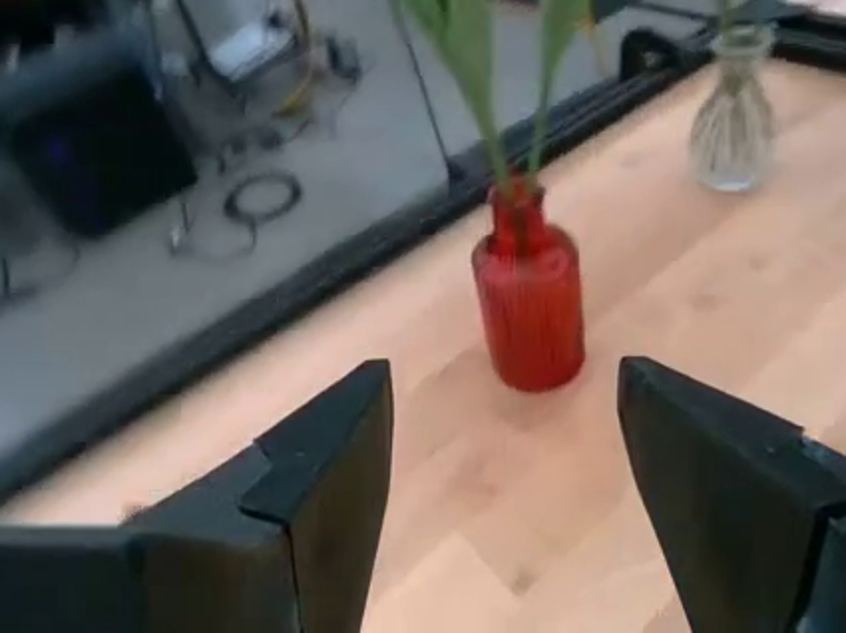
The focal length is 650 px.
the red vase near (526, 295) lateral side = Right.
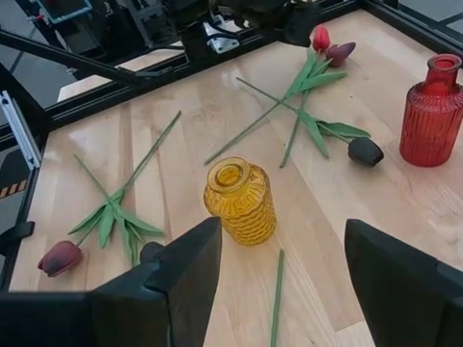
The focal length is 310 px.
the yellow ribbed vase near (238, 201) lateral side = Left.
